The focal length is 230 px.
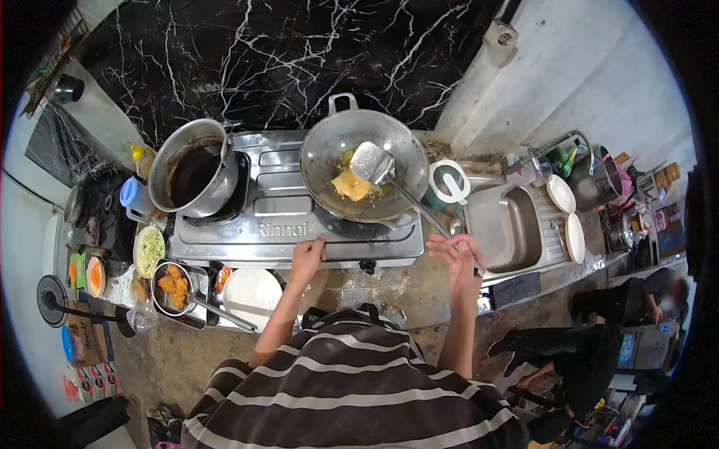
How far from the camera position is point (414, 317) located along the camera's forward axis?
2.026 ft

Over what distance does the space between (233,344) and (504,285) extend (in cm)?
163.5

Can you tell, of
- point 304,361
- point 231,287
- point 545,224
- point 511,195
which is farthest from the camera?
point 511,195

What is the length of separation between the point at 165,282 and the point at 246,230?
40.0cm

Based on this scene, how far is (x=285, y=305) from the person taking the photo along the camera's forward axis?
1.394 ft

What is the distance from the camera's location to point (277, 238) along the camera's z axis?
21.28 inches

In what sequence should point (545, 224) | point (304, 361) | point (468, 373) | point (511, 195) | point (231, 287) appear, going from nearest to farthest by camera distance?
point (304, 361) < point (468, 373) < point (231, 287) < point (545, 224) < point (511, 195)

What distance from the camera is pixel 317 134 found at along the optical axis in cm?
52.2

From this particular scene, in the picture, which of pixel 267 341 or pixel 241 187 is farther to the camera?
pixel 241 187

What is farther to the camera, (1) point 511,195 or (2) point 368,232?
(1) point 511,195

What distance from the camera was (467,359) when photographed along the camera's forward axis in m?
0.325

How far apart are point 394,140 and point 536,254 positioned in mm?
833

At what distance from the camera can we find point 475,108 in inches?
22.11

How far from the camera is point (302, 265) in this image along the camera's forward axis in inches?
18.27

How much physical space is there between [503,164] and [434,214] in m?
0.381

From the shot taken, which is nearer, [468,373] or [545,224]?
[468,373]

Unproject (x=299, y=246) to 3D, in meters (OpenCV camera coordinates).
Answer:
(-0.114, 0.049, 0.495)

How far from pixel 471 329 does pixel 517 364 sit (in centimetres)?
180.6

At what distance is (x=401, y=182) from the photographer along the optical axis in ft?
1.786

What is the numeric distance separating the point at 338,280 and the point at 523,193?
0.891 metres

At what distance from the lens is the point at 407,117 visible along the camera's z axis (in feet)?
2.058

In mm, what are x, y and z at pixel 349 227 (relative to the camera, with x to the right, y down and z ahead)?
(-5, 9, 554)

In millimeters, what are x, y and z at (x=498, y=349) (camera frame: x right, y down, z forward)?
(1164, 1000, 1350)
